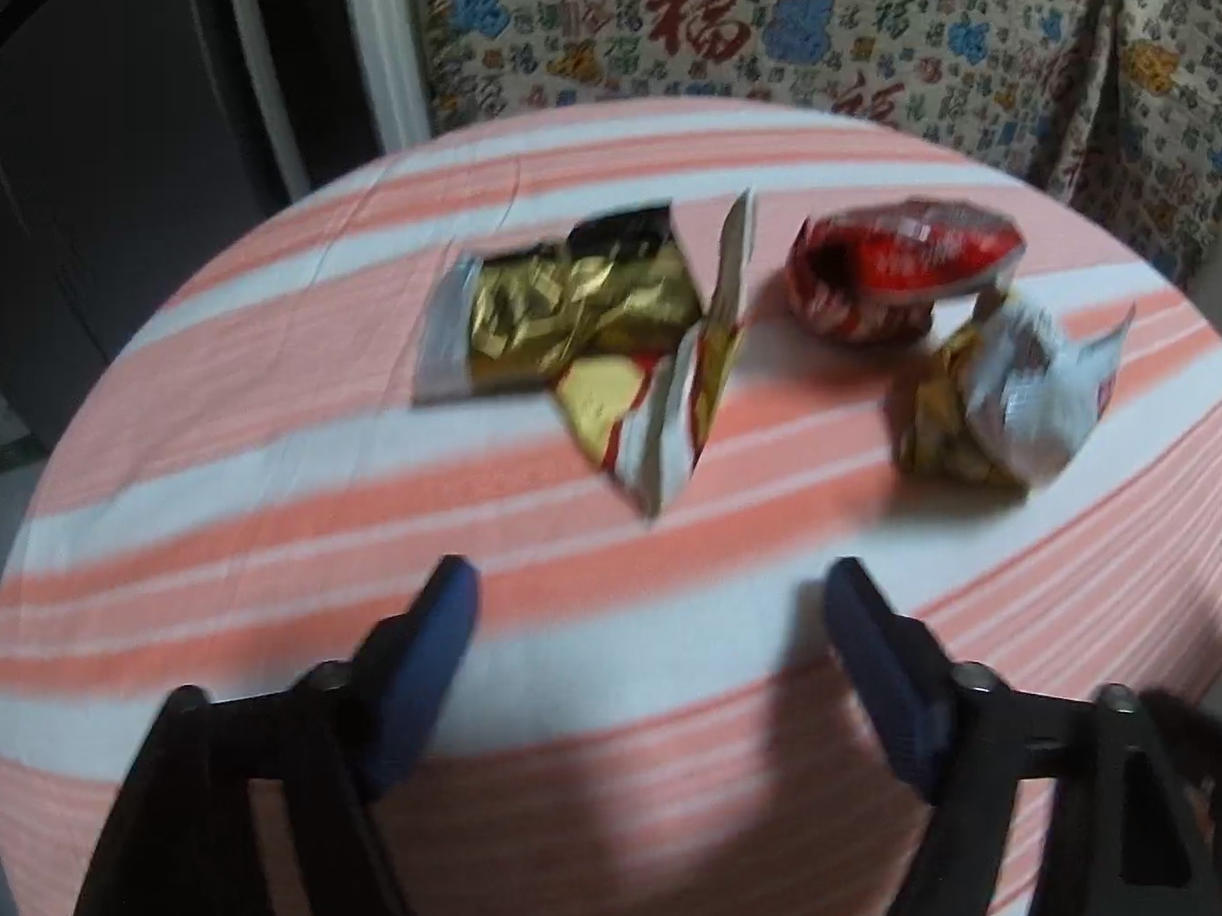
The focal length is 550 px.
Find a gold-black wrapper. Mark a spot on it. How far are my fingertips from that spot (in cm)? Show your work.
Where the fingertips would meet: pixel (643, 562), depth ≈ 13.1 cm
Gold-black wrapper: pixel (551, 305), depth ≈ 14.1 cm
Ahead = object depth - fingertip depth = 14.1 - 13.1 = 1.0 cm
Right of the fingertips ≈ -2.4 cm
Down from the fingertips ≈ -6.5 cm
Straight-line distance = √(ahead² + right² + down²) = √(1.0² + (-2.4)² + (-6.5)²) = 7.0 cm
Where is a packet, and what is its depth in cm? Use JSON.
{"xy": [868, 273], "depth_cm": 12.5}
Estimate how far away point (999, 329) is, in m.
0.112
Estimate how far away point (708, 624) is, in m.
0.114
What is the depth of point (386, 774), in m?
0.061
